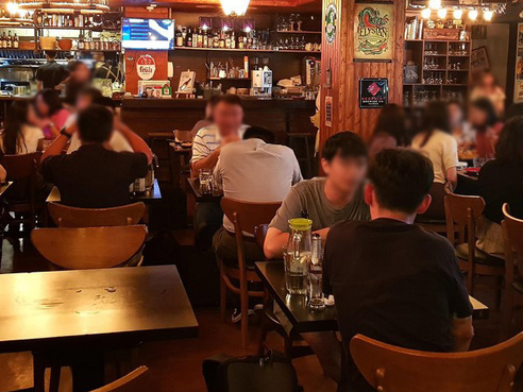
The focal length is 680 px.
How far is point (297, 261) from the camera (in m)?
2.365
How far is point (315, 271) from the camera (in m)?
2.176
